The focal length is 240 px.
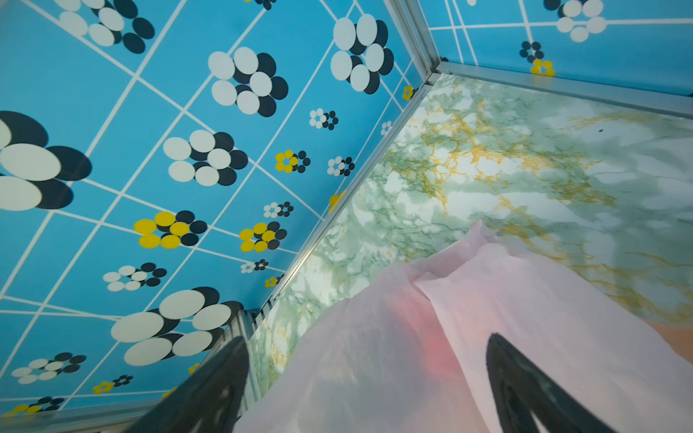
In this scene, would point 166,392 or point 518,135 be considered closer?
point 518,135

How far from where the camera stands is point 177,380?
610 mm

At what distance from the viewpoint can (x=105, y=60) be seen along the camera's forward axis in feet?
1.002

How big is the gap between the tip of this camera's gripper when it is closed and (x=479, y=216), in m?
0.315

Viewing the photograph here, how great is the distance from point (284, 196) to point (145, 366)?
1.569 feet

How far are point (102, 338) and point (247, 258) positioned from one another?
28.2 cm

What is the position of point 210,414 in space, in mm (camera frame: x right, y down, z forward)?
(-49, 61, 77)

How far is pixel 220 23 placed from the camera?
1.142ft

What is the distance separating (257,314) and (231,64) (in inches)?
21.15

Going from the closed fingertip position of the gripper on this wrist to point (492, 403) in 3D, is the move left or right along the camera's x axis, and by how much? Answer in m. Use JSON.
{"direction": "right", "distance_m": 0.098}

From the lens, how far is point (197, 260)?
493 mm

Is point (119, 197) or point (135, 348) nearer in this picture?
point (119, 197)

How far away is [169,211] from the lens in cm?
42.4

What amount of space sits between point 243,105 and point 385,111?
31.0 cm

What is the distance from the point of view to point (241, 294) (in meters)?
0.595

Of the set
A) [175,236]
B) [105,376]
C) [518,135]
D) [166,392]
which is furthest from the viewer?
[166,392]

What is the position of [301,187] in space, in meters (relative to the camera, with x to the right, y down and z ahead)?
(-0.144, -0.049, 0.546)

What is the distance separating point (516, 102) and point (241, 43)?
17.28 inches

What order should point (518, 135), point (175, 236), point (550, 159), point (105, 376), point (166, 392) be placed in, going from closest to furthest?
point (550, 159) → point (518, 135) → point (175, 236) → point (105, 376) → point (166, 392)

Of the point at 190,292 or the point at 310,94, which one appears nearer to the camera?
the point at 310,94

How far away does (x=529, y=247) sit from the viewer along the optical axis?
12.12 inches

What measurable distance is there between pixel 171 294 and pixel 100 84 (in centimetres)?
37.1

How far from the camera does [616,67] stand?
0.317 meters

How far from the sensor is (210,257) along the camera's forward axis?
50.6 centimetres

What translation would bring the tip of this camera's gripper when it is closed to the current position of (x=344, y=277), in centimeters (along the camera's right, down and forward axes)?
(-3.9, 7.0, 36.7)

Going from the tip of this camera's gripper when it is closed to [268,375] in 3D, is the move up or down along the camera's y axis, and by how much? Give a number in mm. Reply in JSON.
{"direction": "down", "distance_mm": 261}

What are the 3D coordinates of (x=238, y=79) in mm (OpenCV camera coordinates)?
(-206, -199, 390)
